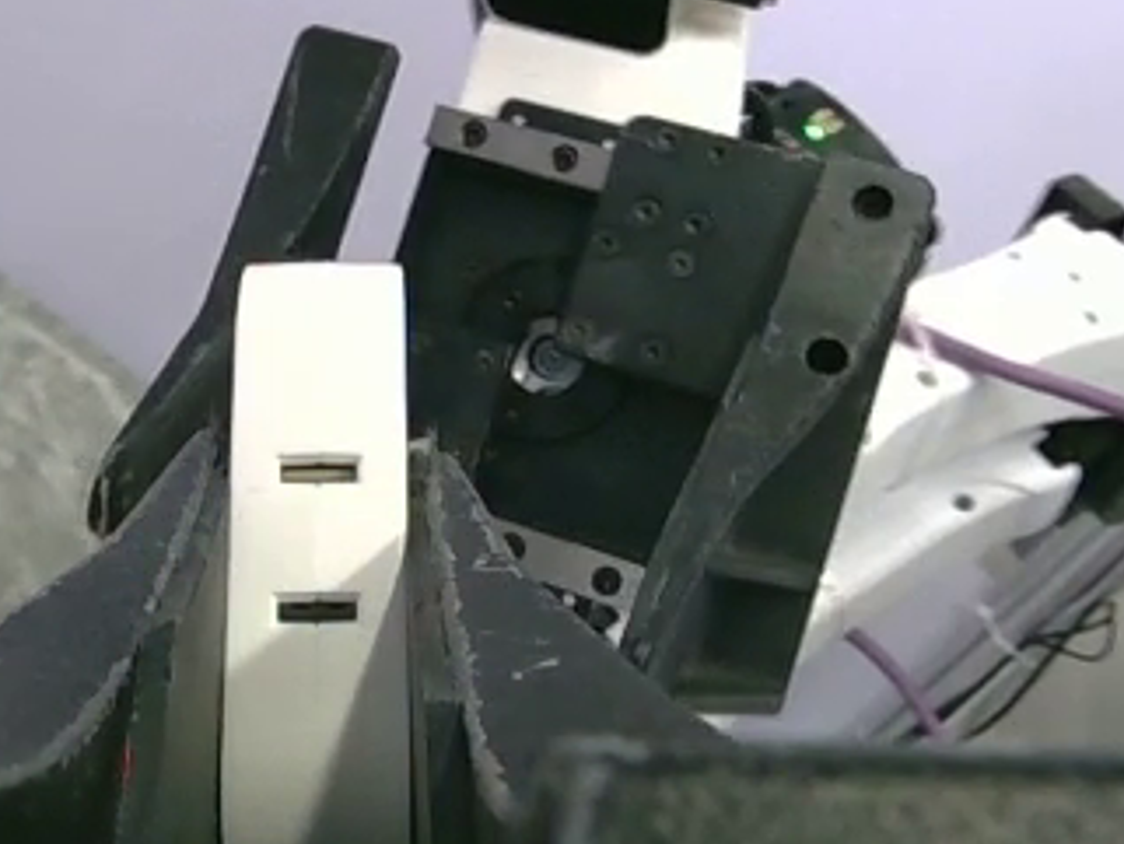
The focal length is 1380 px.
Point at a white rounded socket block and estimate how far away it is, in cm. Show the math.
Pixel: (320, 618)
Edges: (229, 595), (400, 595)
Apparent size = 400 - 229 = 171 px
True size: about 1.2 cm
Distance = focal length * true size / apparent size = 1380 * 1.2 / 171 = 9.7 cm
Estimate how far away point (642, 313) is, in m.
0.265
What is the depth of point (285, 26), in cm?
76.5
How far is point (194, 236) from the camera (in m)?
0.807
